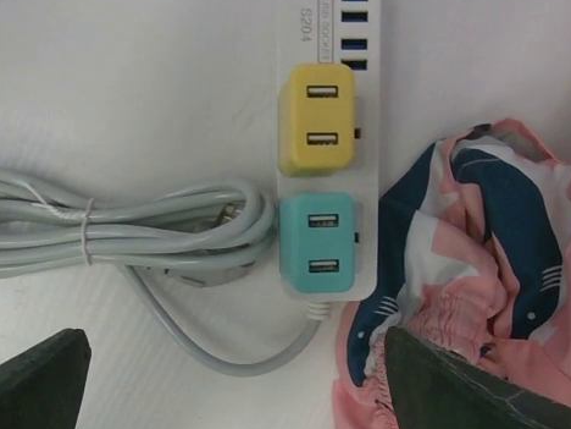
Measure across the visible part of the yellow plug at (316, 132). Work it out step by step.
Physical span ~ 4.2 cm
Edges: (316, 64), (316, 174)
Apparent span = 174 - 64 = 110 px
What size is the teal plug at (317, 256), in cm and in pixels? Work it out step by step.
Physical span ~ 4.0 cm
Edges: (317, 193), (317, 293)
Apparent span = 293 - 193 = 100 px
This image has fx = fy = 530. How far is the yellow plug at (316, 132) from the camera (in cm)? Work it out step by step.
Distance = focal length * physical span / apparent span = 530 * 4.2 / 110 = 20.2 cm
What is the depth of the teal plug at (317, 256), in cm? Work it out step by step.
Distance = focal length * physical span / apparent span = 530 * 4.0 / 100 = 21.2 cm
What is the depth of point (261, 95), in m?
0.28
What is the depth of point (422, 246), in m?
0.26
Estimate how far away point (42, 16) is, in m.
0.27
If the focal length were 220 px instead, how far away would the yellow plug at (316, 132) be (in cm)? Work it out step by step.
Distance = focal length * physical span / apparent span = 220 * 4.2 / 110 = 8.4 cm
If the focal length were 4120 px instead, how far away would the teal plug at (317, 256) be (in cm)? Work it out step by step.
Distance = focal length * physical span / apparent span = 4120 * 4.0 / 100 = 164.8 cm
